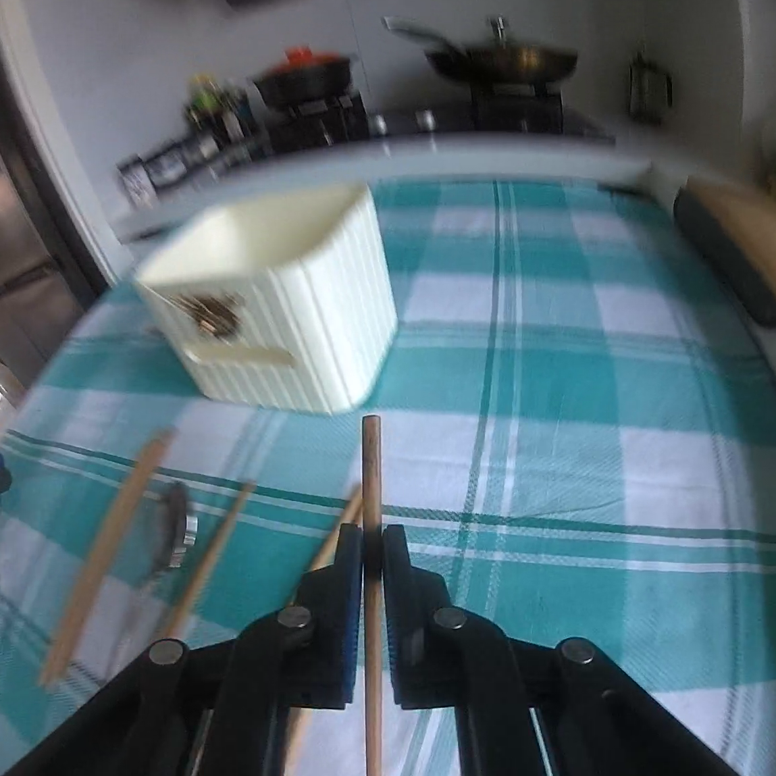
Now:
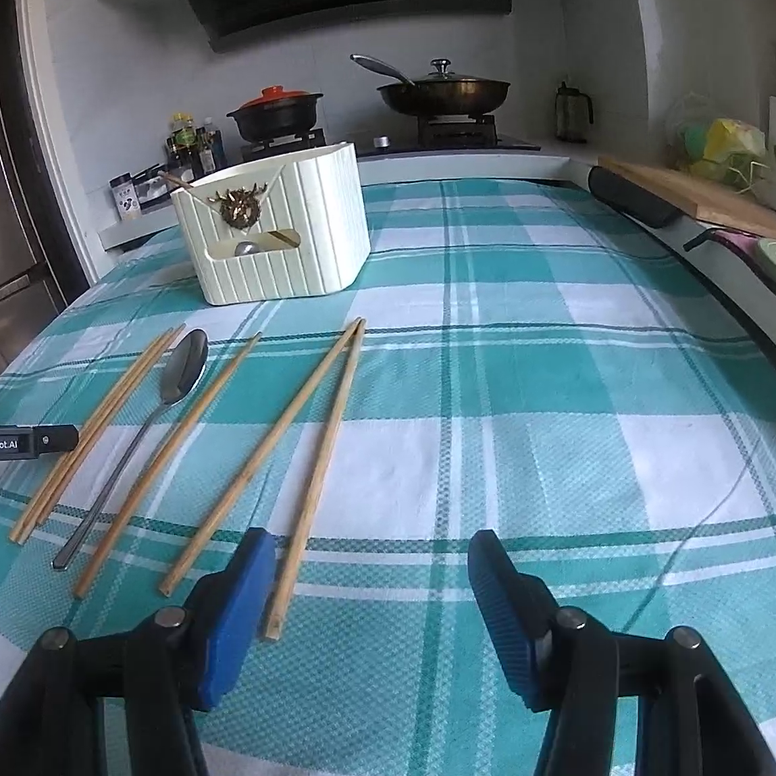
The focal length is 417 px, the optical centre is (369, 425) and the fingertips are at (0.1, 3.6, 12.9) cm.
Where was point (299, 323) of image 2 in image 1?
[299, 471]
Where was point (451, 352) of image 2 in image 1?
[462, 571]
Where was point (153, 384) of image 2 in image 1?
[143, 531]
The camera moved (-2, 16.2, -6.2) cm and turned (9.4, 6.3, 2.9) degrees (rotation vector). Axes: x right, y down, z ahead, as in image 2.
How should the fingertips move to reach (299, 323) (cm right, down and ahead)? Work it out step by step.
Match in image 1: (299, 471)
Lens distortion: small
Without the rotation = (299, 471) rotated by (-9.4, -6.3, -2.9) degrees = (252, 549)
Parallax in y = 549 − 323 = 226 px
Pixels from centre = 549 − 425 = 124 px
Depth = (focal length × move down − pixels from centre × move ahead) / parallax = (417 × 16.2 − 124 × (-6.2)) / 226 = (6755.4 − (-768.8)) / 226 = 7524.2 / 226 = 33.3 cm
Right of the camera ≈ -5.7 cm
Down from the camera ≈ -8.3 cm
From the fingertips = (right, down, depth) − fingertips = (-5.7, -8.3, 33.3) − (0.1, 3.6, 12.9) = (-5.8, -11.9, 20.4) cm
Would closing now pinch that exact spot? no
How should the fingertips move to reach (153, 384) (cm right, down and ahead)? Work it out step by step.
Match in image 1: (143, 531)
Lens distortion: too large to triangulate
Depth by eye ≈ 29.9 cm
Right of the camera ≈ -17.2 cm
Down from the camera ≈ -3.2 cm
From the fingertips = (right, down, depth) − fingertips = (-17.2, -3.2, 29.9) − (0.1, 3.6, 12.9) = (-17.3, -6.8, 17.0) cm
Would closing now pinch that exact spot? no
